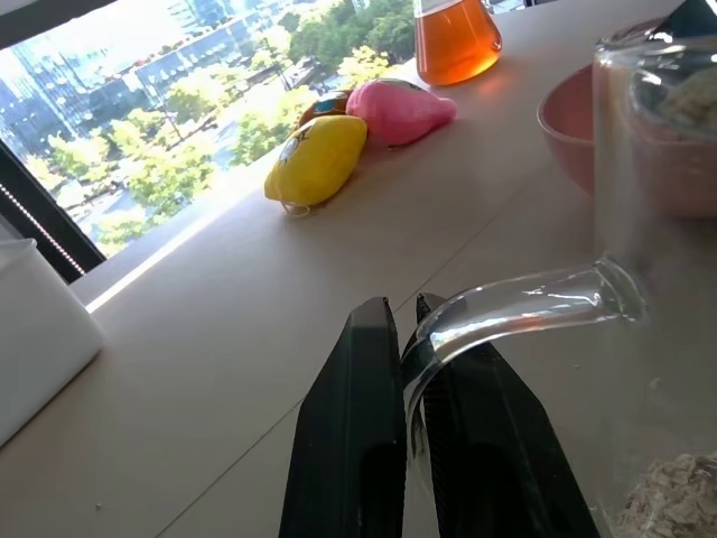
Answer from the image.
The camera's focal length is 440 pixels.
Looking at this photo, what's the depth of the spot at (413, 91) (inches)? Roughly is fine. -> 15
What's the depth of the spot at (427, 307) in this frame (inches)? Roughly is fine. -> 3
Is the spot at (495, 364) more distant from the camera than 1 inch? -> Yes.
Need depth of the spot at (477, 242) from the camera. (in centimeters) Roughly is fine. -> 24
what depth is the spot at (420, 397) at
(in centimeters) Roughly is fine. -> 7
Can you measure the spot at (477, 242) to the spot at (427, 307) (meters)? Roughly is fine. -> 0.17
